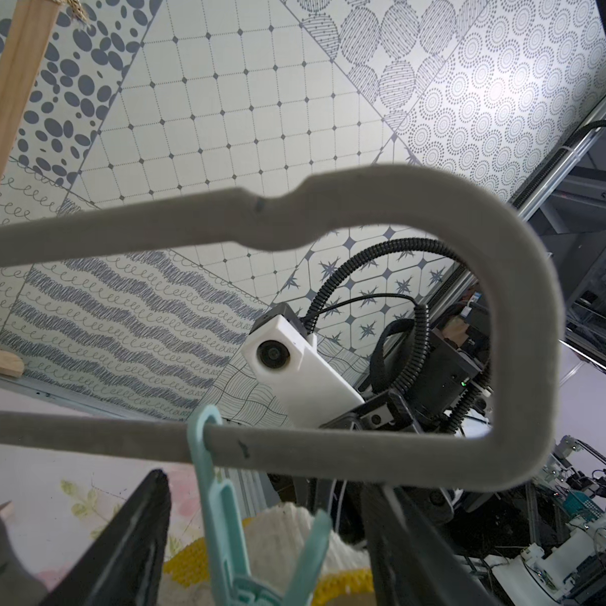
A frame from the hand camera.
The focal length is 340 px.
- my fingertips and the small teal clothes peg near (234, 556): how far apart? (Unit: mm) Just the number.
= 18
